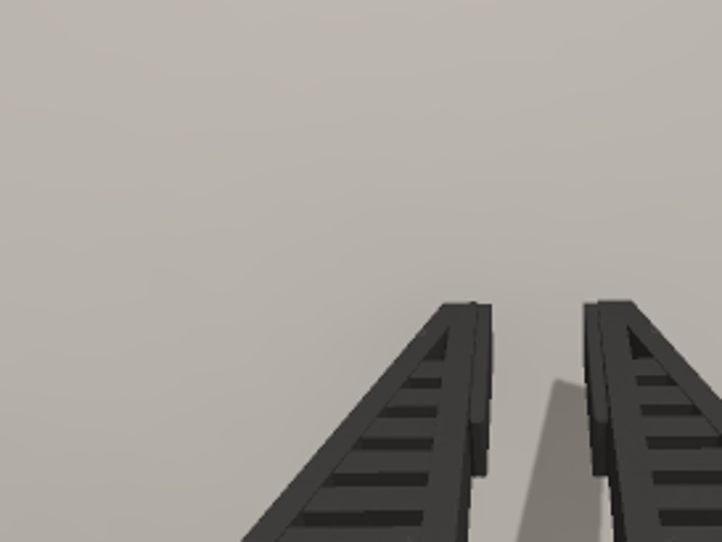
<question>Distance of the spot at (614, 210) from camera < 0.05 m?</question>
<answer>no</answer>
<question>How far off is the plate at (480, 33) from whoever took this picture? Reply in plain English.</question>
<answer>The distance between the camera and the plate at (480, 33) comes out to 0.095 m.</answer>
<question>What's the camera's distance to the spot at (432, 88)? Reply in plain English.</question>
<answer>The photo places the spot at (432, 88) at a depth of 0.095 m.</answer>
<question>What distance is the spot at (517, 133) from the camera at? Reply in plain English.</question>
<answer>The range from the camera to the spot at (517, 133) is 0.096 m.</answer>
